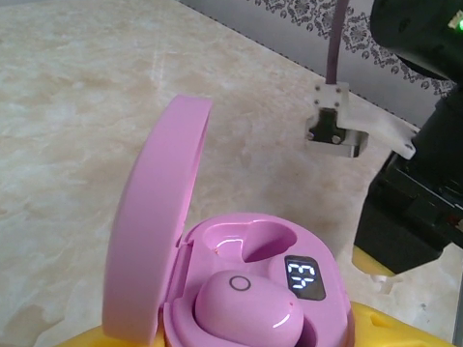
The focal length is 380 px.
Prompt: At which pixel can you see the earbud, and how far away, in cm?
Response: [243, 315], 6.9 cm

